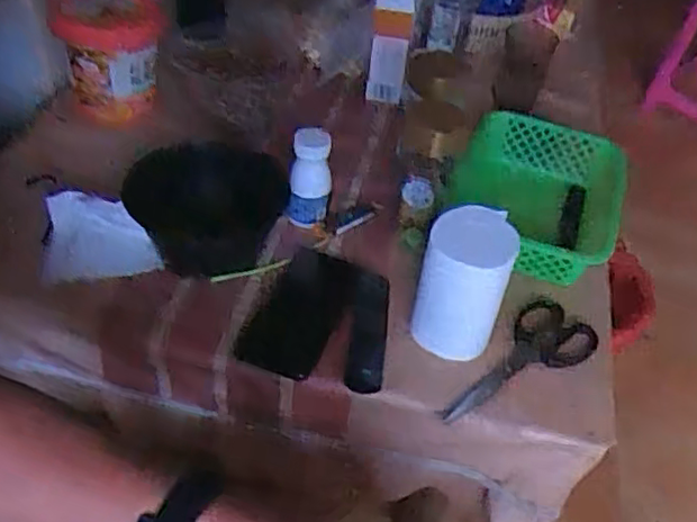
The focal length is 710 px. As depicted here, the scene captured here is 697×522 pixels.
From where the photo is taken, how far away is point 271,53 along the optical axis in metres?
1.03

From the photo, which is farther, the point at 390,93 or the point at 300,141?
the point at 390,93

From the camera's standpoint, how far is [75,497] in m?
0.38

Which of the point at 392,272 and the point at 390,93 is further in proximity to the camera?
the point at 390,93

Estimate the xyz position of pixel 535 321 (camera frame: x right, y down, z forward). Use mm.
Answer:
(192, 62, 728)

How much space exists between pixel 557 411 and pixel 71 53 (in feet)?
2.28

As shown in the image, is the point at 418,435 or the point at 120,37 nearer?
the point at 418,435

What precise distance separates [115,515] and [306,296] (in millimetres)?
534

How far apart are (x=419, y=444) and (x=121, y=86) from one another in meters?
0.57

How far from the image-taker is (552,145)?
2.971 ft

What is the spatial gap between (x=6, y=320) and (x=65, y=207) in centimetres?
13.0

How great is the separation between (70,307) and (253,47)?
1.670 ft

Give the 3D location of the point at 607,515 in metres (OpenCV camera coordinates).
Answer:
(0.401, 0.394, 1.102)

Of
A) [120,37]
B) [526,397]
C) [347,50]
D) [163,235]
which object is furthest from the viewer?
[347,50]

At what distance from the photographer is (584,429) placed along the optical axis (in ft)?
2.11

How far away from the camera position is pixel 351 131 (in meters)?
0.93

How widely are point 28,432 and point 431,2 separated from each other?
85.7cm

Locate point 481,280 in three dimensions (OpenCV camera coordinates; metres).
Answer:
(0.116, 0.017, 0.619)

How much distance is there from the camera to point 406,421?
2.208ft

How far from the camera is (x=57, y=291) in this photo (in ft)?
2.39

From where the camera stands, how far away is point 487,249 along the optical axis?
618 millimetres

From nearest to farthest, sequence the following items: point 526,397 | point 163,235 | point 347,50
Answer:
point 526,397 < point 163,235 < point 347,50

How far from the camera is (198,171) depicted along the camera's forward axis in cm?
75.5
